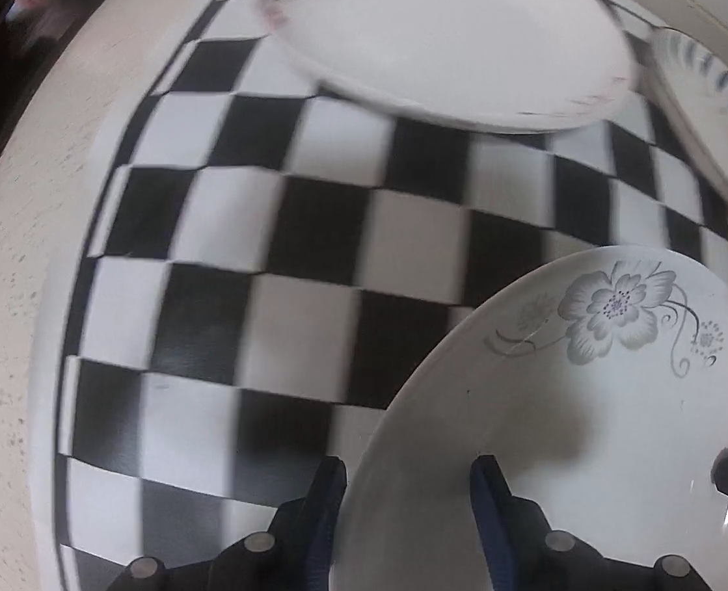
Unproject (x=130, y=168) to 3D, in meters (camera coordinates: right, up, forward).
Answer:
(-0.151, 0.088, 0.217)

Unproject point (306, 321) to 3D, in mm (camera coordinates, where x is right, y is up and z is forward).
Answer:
(-28, -12, 196)

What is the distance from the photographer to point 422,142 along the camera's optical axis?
8.90 inches

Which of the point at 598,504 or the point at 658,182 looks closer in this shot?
the point at 598,504

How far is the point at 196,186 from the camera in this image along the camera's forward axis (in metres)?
0.214

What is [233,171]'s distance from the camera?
214mm

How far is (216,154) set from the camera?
219 millimetres

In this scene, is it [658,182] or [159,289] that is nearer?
[159,289]

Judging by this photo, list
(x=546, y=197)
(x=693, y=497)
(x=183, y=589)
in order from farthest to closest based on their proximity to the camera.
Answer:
(x=546, y=197), (x=693, y=497), (x=183, y=589)

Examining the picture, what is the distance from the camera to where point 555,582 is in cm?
5.7

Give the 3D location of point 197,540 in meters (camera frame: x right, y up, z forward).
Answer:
(-0.093, -0.123, 0.166)

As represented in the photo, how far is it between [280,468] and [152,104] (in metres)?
0.249

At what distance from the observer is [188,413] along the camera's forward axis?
0.182 metres

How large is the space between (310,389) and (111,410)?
0.114 m

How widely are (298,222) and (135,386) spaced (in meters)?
0.124

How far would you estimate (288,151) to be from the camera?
21.8 cm

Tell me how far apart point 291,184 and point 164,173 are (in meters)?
0.084

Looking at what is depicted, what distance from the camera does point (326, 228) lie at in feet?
0.684

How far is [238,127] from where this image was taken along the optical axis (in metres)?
0.222

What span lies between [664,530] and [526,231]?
19.2 centimetres

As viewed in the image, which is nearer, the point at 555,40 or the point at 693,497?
the point at 693,497

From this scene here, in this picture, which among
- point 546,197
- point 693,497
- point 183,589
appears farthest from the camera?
point 546,197

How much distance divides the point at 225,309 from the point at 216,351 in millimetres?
21
